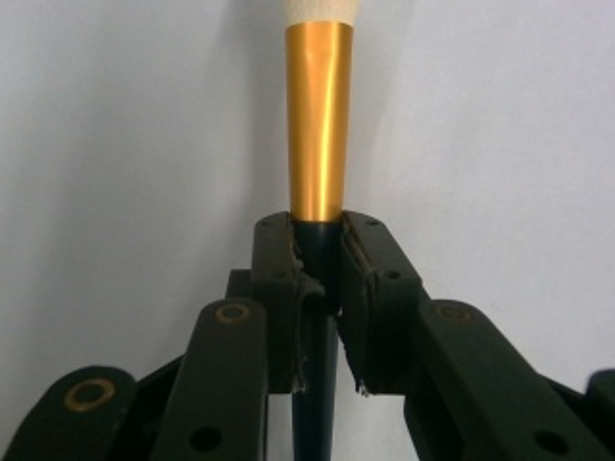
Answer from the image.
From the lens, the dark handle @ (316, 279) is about 9.1 cm away.
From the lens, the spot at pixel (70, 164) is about 12.5 cm away.
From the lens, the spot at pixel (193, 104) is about 13.0 cm away.
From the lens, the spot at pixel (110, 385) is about 5.9 cm away.
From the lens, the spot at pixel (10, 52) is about 12.2 cm away.
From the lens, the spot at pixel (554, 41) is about 14.7 cm away.
